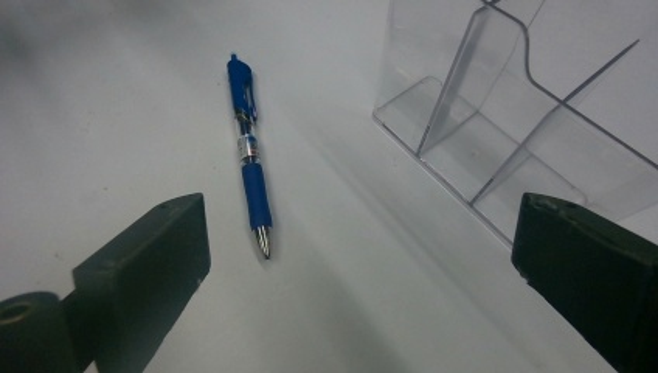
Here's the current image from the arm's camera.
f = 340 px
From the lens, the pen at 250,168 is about 192 mm away.
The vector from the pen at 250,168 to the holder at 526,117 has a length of 136 mm.
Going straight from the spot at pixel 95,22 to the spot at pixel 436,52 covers 270 mm.
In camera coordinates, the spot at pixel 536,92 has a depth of 116 mm.
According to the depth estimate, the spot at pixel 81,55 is 248 mm from the camera.
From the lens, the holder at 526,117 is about 124 mm away.
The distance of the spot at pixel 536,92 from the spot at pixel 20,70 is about 322 mm.
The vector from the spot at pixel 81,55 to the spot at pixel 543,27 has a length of 318 mm.
